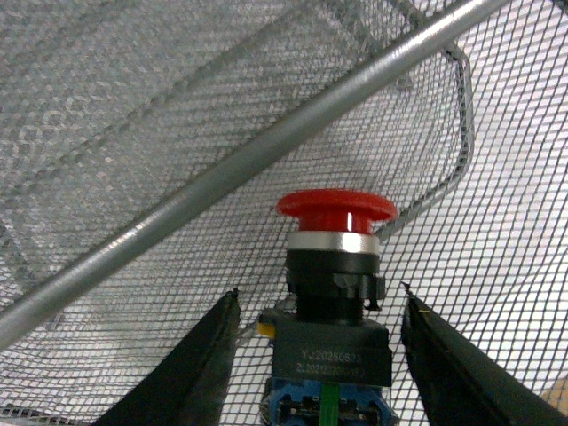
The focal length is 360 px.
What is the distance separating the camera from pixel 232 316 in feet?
0.283

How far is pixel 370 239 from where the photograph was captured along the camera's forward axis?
0.298 ft

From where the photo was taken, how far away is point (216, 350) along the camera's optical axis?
79mm

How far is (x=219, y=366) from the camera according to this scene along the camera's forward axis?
3.23 inches

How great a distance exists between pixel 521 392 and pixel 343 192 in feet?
0.177

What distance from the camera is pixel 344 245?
0.088 metres

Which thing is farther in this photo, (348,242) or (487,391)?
(348,242)

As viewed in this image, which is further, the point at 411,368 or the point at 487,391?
the point at 411,368

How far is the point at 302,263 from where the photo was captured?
0.090 metres

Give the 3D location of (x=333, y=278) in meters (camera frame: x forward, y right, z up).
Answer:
(0.087, 0.012, -0.015)

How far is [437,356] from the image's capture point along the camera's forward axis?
7.9 cm

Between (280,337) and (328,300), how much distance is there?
0.049ft

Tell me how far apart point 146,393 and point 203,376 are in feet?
0.041

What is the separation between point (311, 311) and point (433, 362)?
30 millimetres

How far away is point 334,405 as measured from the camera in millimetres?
83

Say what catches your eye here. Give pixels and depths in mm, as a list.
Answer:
- button (336, 209): 90 mm

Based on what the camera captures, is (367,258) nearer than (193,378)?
No

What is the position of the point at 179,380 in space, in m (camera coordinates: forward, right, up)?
(0.068, -0.020, -0.031)
